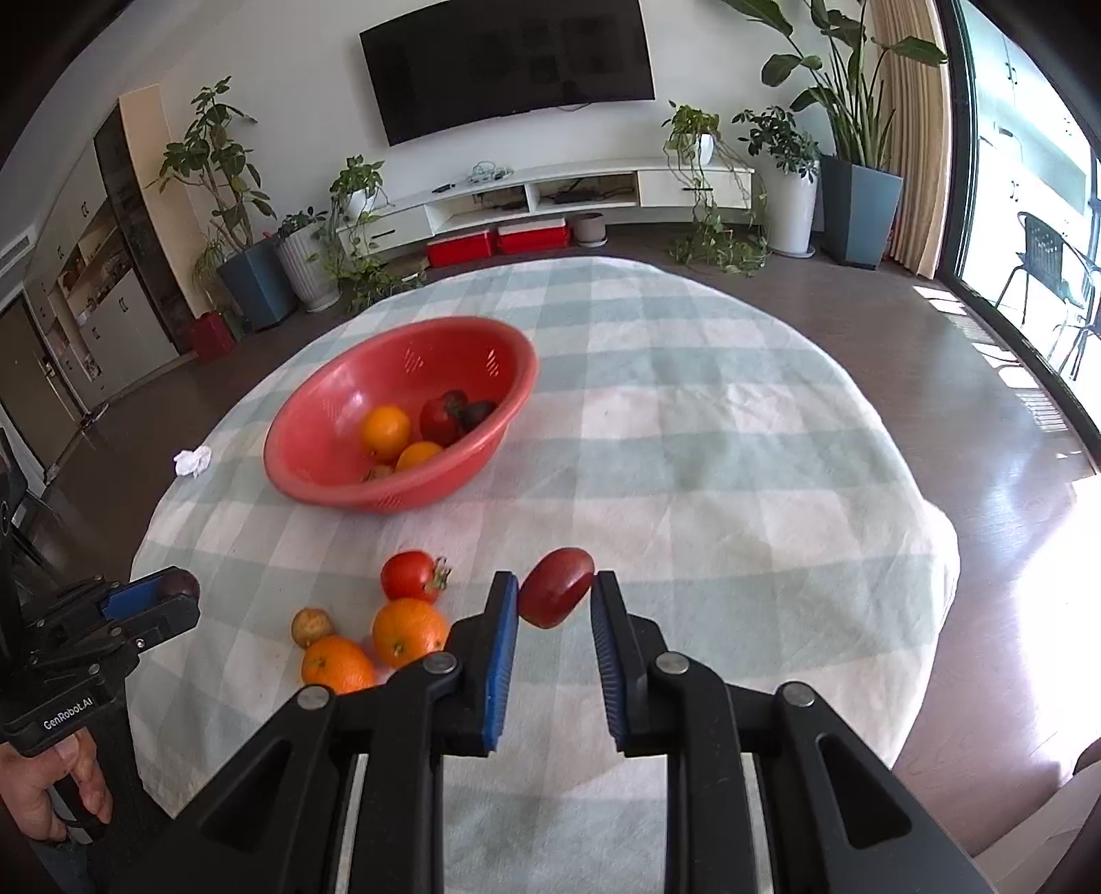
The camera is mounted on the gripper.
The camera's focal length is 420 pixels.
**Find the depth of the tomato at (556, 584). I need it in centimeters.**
Roughly 11.9 cm

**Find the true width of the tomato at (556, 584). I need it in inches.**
Roughly 0.6 in

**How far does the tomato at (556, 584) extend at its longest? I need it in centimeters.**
Roughly 2.7 cm

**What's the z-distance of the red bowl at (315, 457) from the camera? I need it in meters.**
Roughly 0.272 m

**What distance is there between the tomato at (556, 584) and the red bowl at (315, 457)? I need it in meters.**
Roughly 0.236 m

